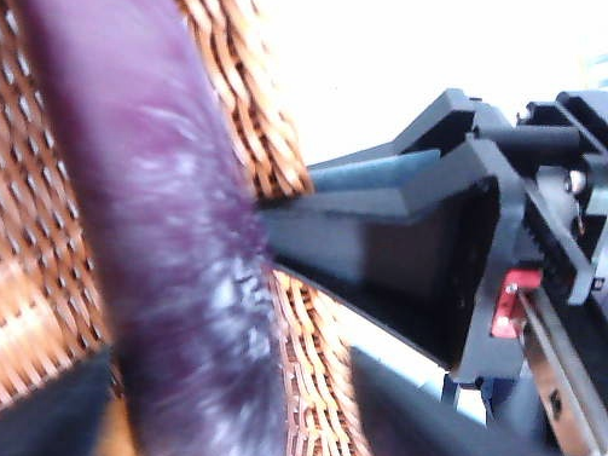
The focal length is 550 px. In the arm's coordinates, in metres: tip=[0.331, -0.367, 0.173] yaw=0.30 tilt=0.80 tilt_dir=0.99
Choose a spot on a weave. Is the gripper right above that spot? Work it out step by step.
Weave: at (67, 275)
Going straight down, the gripper lands at: (230, 360)
Offset right in the image: about -0.009 m
Offset up in the image: about 0.026 m
Image right, in the arm's axes = (cos(yaw), sin(yaw)) = (cos(0.30), sin(0.30)) = (0.955, 0.296)
Image up, in the arm's axes = (-sin(yaw), cos(yaw)) = (-0.296, 0.955)
Move = offset right * image right + offset up * image up = -0.009 * (0.955, 0.296) + 0.026 * (-0.296, 0.955) = (-0.016, 0.022) m
Goal = tip + move = (0.331, -0.367) + (-0.016, 0.022) = (0.315, -0.345) m
Length of the move = sqrt((-0.016)^2 + 0.022^2) = 0.027 m
Lined up (within 0.02 m)? 0.027 >= 0.02, so no
